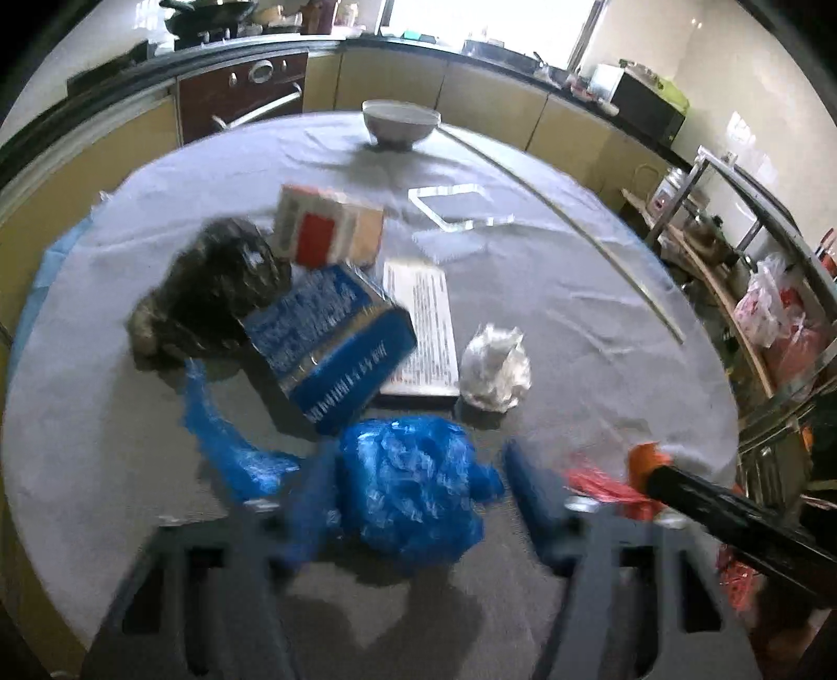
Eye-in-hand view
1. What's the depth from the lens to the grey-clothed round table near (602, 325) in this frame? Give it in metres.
Approximately 0.268 m.
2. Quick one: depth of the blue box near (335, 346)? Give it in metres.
Looks like 0.142 m.
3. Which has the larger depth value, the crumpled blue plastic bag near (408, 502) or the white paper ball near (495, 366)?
the white paper ball
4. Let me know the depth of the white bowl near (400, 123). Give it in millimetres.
Around 343 mm.
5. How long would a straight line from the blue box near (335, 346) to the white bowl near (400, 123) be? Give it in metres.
Just about 0.367 m.
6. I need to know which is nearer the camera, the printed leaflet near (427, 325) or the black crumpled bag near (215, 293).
The black crumpled bag, by the look of it.
